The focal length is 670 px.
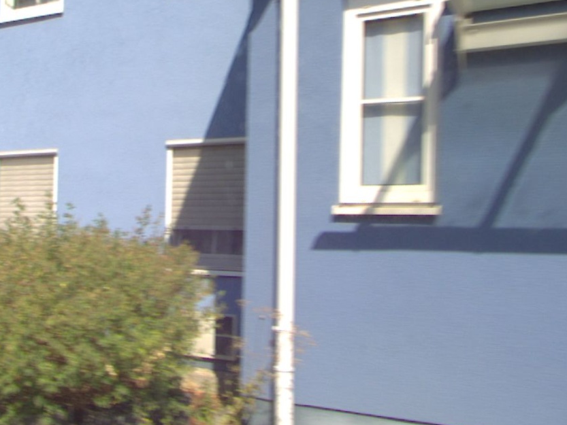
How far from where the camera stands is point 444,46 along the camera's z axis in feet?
14.7

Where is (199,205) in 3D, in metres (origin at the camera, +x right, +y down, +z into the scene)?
(-0.84, -0.06, 6.59)

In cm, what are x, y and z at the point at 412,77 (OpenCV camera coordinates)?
(82, -85, 460)

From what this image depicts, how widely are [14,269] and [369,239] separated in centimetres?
227

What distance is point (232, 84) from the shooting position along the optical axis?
646 centimetres

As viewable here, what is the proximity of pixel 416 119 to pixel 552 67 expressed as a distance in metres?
0.81

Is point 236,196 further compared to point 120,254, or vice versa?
point 236,196

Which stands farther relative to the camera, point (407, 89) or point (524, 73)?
point (407, 89)

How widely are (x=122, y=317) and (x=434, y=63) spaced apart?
8.20ft

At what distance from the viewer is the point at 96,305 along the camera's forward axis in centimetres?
394

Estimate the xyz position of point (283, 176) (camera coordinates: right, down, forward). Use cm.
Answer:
(-1, -24, 464)

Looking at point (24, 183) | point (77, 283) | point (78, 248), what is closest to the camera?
point (77, 283)

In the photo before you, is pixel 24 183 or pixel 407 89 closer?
pixel 407 89

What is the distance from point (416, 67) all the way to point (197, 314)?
2.10 metres

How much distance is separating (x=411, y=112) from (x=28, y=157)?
15.4ft

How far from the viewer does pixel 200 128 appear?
21.5 ft

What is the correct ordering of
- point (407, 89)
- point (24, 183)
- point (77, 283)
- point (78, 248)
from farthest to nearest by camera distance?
point (24, 183), point (407, 89), point (78, 248), point (77, 283)

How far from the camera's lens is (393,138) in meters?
4.59

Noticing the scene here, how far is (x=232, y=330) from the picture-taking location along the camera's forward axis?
20.9ft

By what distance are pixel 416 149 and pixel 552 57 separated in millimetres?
910

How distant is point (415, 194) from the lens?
14.7 ft

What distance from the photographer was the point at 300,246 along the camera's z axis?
15.0 feet

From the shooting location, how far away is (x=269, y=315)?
4.45m
